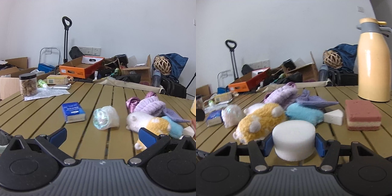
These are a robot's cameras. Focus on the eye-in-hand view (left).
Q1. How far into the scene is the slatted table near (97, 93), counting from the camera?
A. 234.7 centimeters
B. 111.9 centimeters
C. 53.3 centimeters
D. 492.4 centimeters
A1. C. 53.3 centimeters

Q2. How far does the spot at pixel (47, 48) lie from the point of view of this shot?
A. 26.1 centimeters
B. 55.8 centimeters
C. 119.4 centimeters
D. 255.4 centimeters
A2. C. 119.4 centimeters

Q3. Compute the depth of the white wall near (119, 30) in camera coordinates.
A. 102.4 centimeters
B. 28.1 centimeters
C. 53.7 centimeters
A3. A. 102.4 centimeters

